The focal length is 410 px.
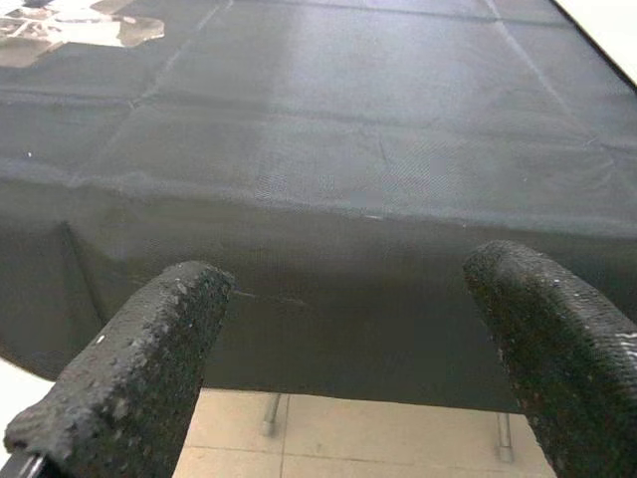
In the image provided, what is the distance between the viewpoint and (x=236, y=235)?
190 millimetres

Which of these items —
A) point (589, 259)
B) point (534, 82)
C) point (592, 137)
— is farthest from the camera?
point (534, 82)

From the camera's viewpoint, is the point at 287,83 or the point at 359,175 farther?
the point at 287,83

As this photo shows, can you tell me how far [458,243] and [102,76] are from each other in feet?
0.868

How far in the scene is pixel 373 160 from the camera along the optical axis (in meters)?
0.224

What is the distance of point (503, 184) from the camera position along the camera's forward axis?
8.43 inches

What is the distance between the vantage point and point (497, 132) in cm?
25.3

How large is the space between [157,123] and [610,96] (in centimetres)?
32.5

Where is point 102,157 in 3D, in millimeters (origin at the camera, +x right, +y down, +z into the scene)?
(-117, -43, 215)

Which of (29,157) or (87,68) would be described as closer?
(29,157)

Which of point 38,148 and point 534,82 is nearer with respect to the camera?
point 38,148

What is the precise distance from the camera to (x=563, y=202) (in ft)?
0.677

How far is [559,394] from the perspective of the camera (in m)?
0.068

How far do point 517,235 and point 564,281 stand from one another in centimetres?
12.4

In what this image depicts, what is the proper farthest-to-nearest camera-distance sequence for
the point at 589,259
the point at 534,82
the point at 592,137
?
the point at 534,82 > the point at 592,137 > the point at 589,259

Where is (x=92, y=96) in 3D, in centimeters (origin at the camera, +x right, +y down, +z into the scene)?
(-14.8, -9.2, 25.9)

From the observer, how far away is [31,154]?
214mm

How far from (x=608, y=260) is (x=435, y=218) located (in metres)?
0.077

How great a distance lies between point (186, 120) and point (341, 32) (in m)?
0.199

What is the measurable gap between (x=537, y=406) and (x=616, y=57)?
1.248ft

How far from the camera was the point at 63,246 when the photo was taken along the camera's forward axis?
0.194 metres

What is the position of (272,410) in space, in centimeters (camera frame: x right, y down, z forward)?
(-10.3, 36.5, 85.2)

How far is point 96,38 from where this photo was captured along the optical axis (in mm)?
327
